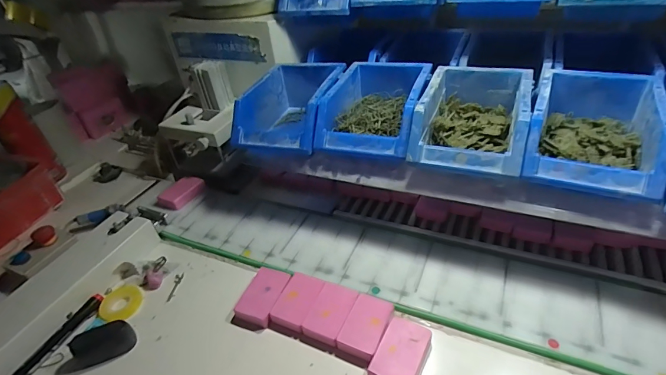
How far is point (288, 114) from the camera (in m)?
0.524
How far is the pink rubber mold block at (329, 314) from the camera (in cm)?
43.2
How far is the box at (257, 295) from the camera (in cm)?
46.4
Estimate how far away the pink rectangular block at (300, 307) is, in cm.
45.3
